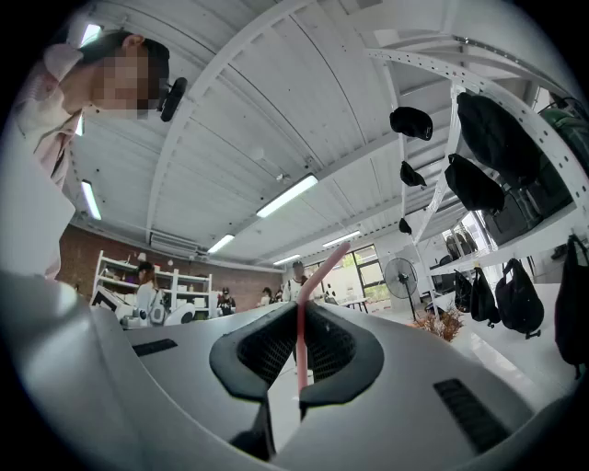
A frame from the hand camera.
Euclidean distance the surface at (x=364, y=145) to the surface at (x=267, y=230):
115.4 inches
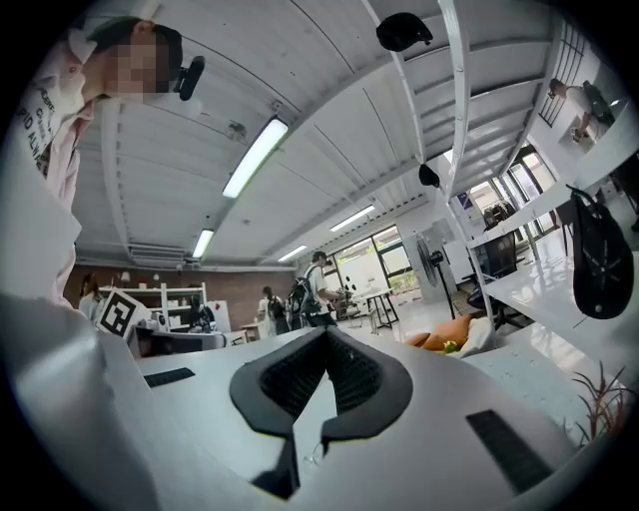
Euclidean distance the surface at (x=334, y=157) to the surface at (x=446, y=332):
102.9 inches
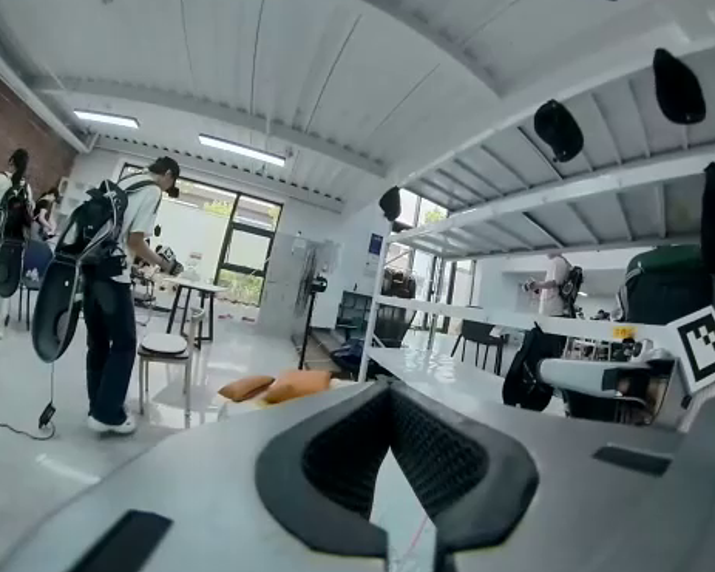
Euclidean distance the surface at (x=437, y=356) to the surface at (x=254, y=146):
146.9 inches
